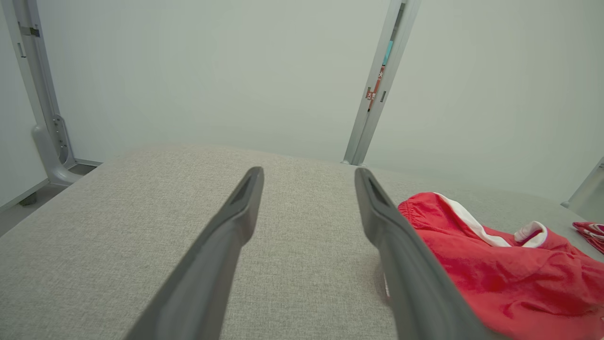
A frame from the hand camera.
1. Would point (222, 106) be more than 70 inches from the camera in this shot?
No.
2. Would point (136, 28) be more than 60 inches from the camera in this shot?
No.
3. Would point (216, 189) be more than 6 inches from the camera in this shot?
Yes.
4. Would point (486, 46) be more than 50 inches from the camera in this shot?
No.
5. Would point (293, 96) be more than 50 inches from the camera in this shot?
No.
6. Would point (353, 44) be more than 60 inches from the camera in this shot?
No.
7. What's the range from the camera to point (483, 206) in inches? Digits only.
17.7
